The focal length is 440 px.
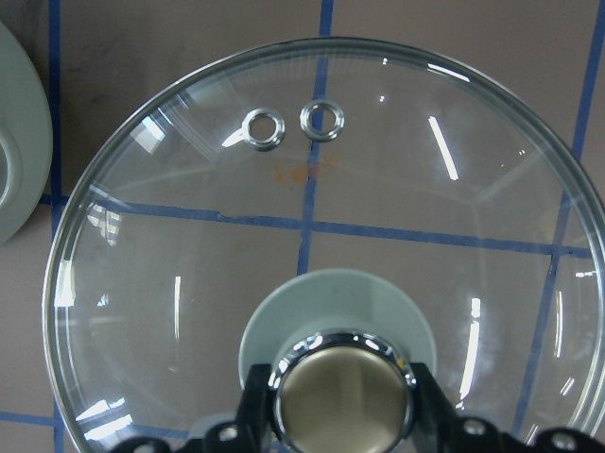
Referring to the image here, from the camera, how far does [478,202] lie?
380mm

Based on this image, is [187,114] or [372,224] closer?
[187,114]

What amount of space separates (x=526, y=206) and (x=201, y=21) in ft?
1.047

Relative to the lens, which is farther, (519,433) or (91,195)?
(519,433)

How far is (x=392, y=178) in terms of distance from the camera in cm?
37.8

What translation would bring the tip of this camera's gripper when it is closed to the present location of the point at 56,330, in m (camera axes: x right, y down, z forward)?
(-0.119, -0.014, 0.028)

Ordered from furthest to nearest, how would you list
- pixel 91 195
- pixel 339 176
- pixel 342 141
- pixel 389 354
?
pixel 339 176
pixel 342 141
pixel 91 195
pixel 389 354

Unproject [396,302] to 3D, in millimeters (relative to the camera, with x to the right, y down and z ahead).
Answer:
(30, 27, 148)

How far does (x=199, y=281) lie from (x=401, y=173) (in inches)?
8.00

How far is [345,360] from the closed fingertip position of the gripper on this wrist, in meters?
0.039

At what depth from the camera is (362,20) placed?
0.373m

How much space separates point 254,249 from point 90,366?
22.0 cm

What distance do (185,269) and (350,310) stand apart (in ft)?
0.909

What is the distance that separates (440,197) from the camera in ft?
1.259

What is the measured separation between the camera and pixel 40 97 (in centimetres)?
35.5

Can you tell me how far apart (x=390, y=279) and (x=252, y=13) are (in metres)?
0.269

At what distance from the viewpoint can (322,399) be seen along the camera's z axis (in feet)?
0.416

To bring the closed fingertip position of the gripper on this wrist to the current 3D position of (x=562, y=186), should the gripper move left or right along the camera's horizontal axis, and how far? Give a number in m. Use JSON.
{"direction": "right", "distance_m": 0.095}

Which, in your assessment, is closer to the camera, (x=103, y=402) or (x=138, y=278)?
(x=103, y=402)

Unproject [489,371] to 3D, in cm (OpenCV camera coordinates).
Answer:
(15.7, 12.9, 37.9)

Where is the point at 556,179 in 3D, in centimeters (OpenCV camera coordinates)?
(10.3, -1.8, 18.1)

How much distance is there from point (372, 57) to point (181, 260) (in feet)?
0.897

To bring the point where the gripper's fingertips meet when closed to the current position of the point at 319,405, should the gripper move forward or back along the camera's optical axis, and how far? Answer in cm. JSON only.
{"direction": "back", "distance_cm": 3.3}

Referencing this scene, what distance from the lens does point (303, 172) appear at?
381mm

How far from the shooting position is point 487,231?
397 mm

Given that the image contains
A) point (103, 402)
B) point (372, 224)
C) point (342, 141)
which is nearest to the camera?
point (103, 402)

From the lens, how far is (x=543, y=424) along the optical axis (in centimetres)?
38.7
